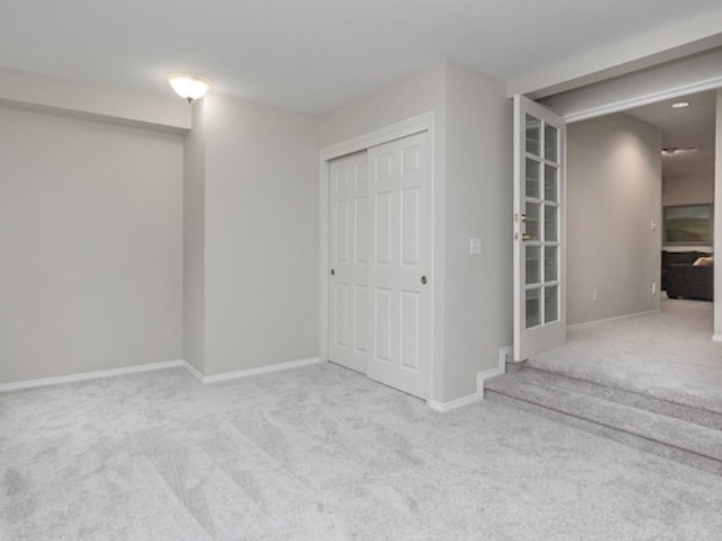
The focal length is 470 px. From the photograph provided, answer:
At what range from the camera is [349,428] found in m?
3.09

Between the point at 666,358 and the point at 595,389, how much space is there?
2.94 ft

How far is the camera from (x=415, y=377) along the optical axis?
12.2 ft

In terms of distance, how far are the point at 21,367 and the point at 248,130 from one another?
2738mm

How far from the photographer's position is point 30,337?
404cm

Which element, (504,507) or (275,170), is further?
(275,170)

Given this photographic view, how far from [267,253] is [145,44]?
6.50 ft

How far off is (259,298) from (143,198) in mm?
1440

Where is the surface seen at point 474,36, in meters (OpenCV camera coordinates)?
(0.73, -1.51, 2.93)

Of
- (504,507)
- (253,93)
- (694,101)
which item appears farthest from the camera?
(694,101)

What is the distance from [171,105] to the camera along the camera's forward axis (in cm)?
427

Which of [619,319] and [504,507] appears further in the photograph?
[619,319]

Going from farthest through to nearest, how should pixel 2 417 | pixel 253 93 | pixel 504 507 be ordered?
pixel 253 93, pixel 2 417, pixel 504 507

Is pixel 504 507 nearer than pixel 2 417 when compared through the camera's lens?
Yes

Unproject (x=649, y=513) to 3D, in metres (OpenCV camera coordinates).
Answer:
(1.27, 1.07, 2.07)

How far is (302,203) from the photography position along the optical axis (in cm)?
467

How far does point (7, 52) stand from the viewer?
3.28m

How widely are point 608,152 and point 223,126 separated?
4.42m

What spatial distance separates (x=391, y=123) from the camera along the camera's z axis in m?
3.81

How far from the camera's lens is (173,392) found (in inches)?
153

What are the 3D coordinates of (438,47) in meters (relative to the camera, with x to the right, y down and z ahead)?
(0.53, -1.51, 3.08)

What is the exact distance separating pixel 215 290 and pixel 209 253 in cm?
33

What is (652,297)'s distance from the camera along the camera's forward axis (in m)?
6.22
